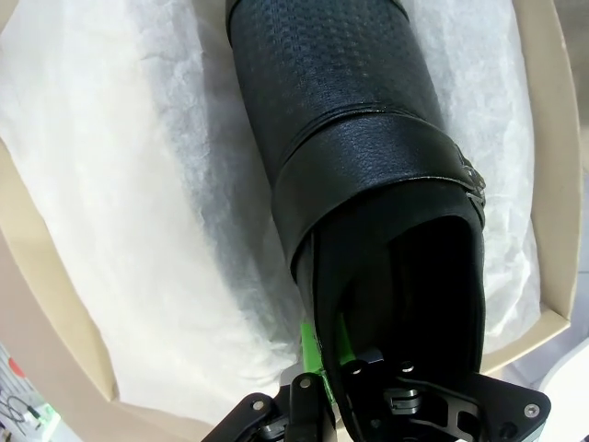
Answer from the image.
greater camera distance (the spot at pixel column 427, row 39, the spot at pixel column 400, row 33) = The spot at pixel column 427, row 39
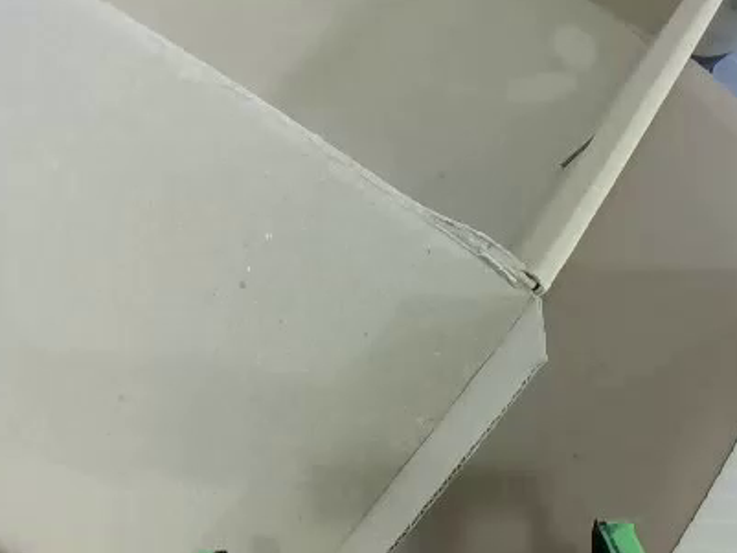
greater camera distance (the spot at pixel column 548, row 142, the spot at pixel column 657, row 98) = The spot at pixel column 548, row 142
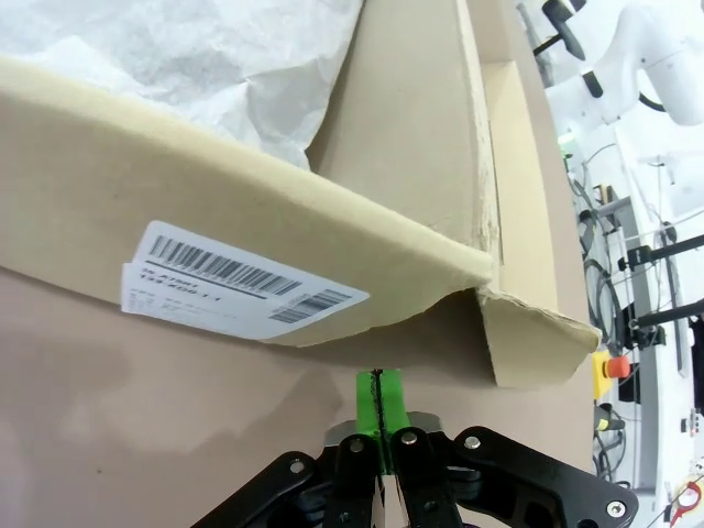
greater camera distance (the spot at pixel column 616, row 366, the spot at pixel column 37, row 443) = The spot at pixel column 616, row 366
